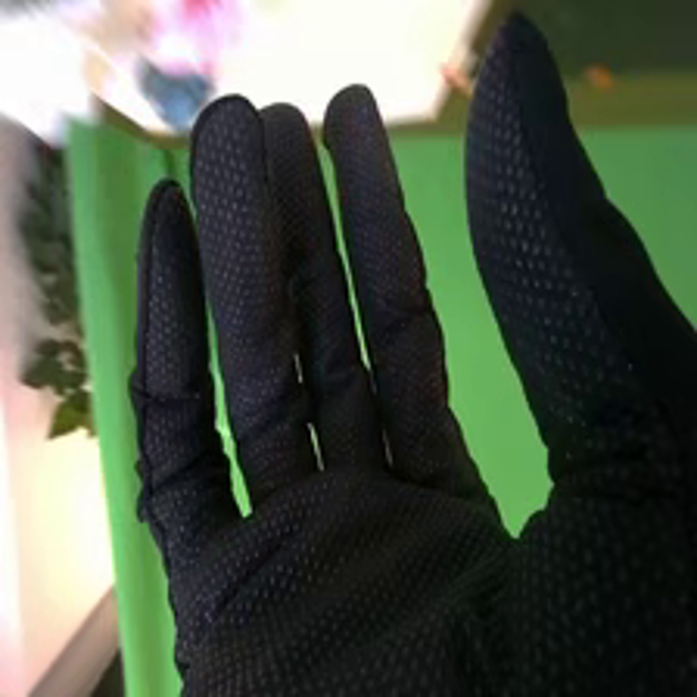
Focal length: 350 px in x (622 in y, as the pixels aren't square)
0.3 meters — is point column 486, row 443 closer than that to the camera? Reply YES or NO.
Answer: NO
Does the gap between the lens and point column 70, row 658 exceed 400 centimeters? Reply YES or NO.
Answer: NO
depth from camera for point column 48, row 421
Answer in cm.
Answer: Point column 48, row 421 sits about 217 centimeters away.
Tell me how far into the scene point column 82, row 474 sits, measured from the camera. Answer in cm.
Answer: I'd estimate 241 centimeters.
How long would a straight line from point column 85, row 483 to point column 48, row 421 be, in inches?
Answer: Looks like 15 inches.
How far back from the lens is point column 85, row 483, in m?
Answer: 2.43 meters or so.
